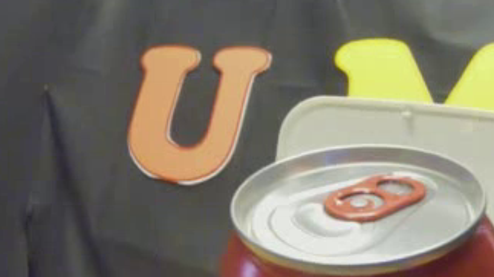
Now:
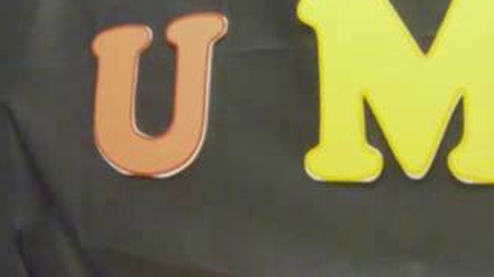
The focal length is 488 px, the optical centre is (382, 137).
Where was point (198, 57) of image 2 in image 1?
[239, 84]
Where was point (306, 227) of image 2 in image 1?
hidden
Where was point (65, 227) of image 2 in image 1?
[77, 218]
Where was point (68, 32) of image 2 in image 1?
[120, 41]
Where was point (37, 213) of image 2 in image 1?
[53, 201]
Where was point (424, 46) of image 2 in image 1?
[438, 102]
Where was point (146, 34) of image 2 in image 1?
[194, 57]
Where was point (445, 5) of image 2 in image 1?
[461, 70]
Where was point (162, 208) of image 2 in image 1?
[179, 212]
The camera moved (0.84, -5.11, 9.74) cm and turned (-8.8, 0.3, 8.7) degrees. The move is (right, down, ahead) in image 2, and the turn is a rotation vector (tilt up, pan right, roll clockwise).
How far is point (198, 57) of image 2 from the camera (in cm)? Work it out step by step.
Match in image 1: (239, 84)
Lens distortion: too large to triangulate
Estimated depth ≈ 74.1 cm
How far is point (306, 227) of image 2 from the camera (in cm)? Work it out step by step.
Match in image 1: hidden, so can't triangulate
Estimated depth ≈ 68.8 cm
